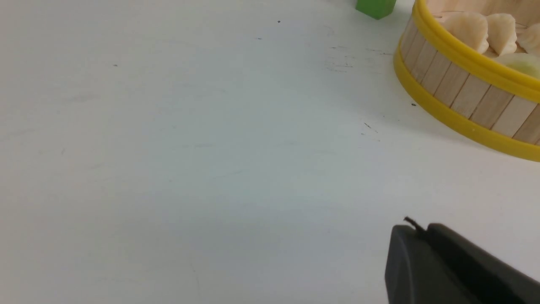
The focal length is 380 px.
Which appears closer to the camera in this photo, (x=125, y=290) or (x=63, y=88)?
(x=125, y=290)

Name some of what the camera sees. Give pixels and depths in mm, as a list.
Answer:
- steamer [460, 90]: 312 mm

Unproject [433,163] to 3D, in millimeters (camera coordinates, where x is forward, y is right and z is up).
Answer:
(295, 124, -5)

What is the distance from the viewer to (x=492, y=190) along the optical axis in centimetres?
28.3

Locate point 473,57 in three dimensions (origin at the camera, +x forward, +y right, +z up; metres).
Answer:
(0.296, 0.155, 0.077)

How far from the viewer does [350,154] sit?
0.289m

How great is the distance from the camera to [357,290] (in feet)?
0.697

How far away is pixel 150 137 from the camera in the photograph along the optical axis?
0.273m

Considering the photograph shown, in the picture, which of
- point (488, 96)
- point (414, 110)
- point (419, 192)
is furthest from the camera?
point (414, 110)

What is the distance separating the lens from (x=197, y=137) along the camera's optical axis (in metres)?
0.279

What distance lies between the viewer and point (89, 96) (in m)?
0.294

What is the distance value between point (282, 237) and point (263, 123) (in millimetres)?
104

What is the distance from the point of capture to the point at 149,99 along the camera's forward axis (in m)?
0.302

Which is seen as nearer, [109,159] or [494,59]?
[109,159]

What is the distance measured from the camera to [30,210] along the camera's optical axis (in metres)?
0.218

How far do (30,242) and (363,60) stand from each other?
0.324 metres

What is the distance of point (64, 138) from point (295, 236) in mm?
170

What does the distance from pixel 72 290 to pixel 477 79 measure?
0.308 metres
